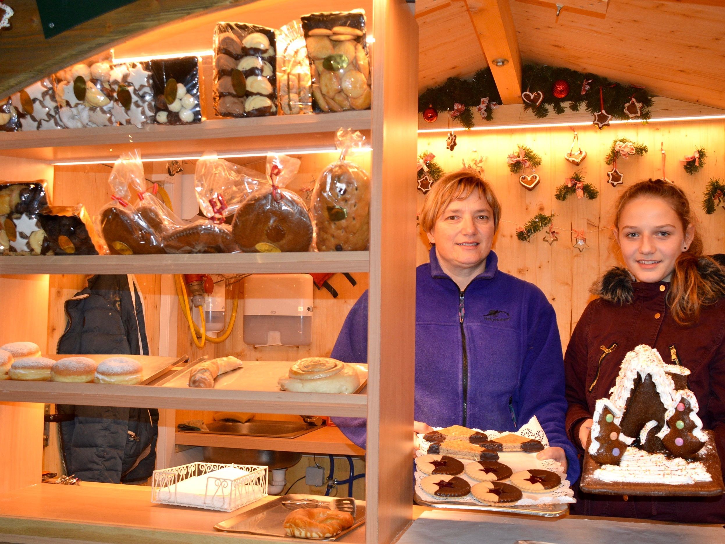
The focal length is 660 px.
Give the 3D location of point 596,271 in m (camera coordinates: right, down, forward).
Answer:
(1.57, 0.00, 4.45)

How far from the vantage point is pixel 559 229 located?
451 centimetres

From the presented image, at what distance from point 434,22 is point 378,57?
2.32 metres

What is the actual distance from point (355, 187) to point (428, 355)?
3.19ft

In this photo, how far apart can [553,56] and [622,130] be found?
2.27 feet

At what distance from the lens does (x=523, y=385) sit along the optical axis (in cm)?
225

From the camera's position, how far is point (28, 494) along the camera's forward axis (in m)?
1.90

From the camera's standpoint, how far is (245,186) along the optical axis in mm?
1653

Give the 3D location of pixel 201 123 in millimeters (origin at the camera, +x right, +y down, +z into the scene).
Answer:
(-390, -361, 1607)

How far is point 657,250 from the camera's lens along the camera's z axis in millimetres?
2061

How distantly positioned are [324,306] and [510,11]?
6.35 ft

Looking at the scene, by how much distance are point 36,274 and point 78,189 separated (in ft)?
4.09

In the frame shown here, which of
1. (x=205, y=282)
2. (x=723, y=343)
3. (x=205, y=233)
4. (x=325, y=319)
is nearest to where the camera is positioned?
(x=205, y=233)

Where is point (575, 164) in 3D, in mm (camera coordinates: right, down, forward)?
(1442, -725, 4473)

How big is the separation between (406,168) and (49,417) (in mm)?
2299

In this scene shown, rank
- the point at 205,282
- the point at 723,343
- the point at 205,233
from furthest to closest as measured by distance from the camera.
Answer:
the point at 205,282, the point at 723,343, the point at 205,233

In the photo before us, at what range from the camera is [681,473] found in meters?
1.50

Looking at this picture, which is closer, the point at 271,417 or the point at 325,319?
the point at 325,319

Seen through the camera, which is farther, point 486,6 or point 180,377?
point 486,6

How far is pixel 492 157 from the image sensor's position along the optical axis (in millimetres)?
4637

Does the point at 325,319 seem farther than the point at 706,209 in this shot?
No

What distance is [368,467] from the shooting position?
1458 millimetres

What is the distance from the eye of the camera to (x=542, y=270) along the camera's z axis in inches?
179
